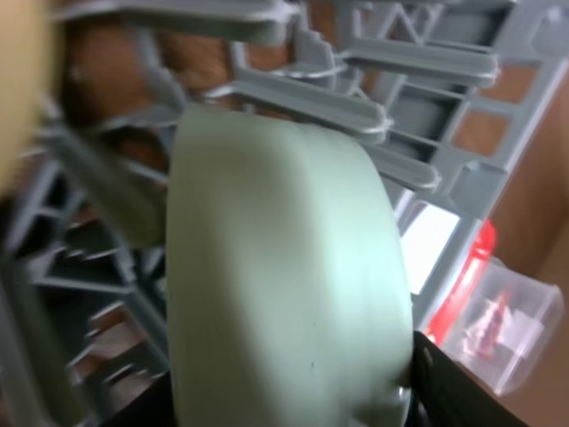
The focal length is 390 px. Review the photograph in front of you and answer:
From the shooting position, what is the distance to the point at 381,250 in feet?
0.250

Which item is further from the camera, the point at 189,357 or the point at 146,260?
the point at 146,260

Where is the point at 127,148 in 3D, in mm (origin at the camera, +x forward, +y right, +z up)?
(155, -61, 25)

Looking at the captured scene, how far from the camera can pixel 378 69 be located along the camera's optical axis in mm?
193

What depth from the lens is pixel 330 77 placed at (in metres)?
0.174

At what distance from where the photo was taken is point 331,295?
0.222ft

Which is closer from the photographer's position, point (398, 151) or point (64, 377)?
point (64, 377)

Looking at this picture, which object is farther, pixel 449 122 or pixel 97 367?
pixel 449 122

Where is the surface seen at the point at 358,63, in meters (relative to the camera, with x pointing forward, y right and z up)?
(0.201, 0.039, 0.079)

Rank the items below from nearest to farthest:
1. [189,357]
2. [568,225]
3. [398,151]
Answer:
[189,357] < [398,151] < [568,225]

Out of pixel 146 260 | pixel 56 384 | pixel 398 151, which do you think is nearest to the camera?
pixel 56 384

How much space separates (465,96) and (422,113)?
2.6 cm

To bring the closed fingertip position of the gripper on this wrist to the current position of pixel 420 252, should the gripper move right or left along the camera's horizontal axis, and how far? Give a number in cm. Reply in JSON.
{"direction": "right", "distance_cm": 6.6}

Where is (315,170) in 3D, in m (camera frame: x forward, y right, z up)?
(0.074, 0.006, 0.008)

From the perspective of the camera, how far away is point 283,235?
0.222 ft

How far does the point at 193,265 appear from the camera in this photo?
66mm

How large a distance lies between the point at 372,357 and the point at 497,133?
6.81 inches

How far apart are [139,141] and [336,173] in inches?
4.18

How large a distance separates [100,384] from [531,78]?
0.868 feet

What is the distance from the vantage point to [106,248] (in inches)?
6.49

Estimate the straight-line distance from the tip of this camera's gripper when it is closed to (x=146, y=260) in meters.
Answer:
0.106

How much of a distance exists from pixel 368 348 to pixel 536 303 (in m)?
0.576

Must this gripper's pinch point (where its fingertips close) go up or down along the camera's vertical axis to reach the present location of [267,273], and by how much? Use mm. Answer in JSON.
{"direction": "up", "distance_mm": 24}

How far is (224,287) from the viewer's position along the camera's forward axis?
0.212 ft

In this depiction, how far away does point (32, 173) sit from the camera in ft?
0.444

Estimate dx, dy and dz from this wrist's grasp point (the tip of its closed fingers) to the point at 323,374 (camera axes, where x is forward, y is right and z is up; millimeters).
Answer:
(-29, -1, 6)

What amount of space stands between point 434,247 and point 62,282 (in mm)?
172
